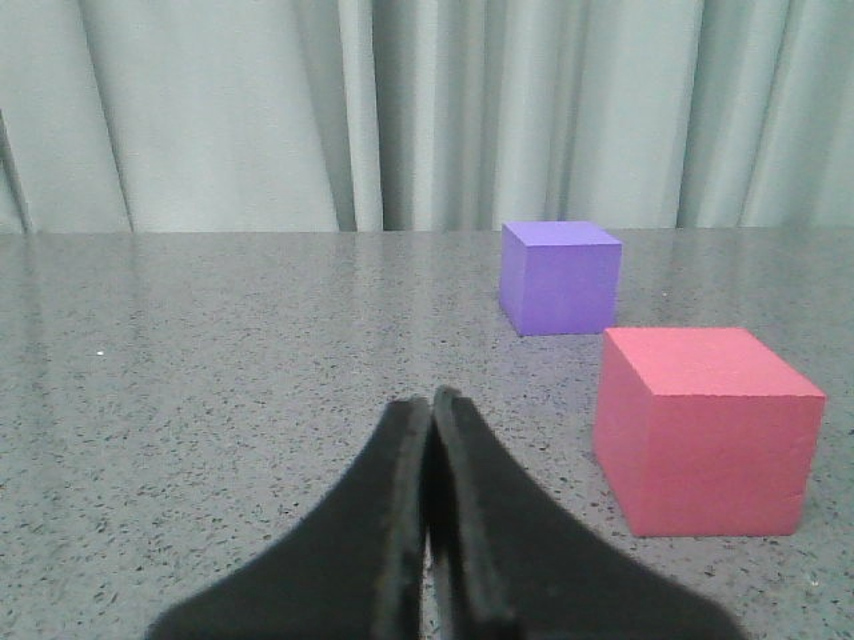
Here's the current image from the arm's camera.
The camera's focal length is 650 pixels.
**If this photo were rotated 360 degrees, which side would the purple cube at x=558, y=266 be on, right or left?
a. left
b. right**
b. right

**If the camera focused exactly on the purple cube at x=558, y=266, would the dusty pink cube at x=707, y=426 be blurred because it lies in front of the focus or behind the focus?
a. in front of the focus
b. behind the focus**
a. in front of the focus

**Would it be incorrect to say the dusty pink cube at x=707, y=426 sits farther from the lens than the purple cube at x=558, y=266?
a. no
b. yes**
b. yes

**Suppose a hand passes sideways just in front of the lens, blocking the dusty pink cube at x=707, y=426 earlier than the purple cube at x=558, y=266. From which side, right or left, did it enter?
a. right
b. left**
a. right

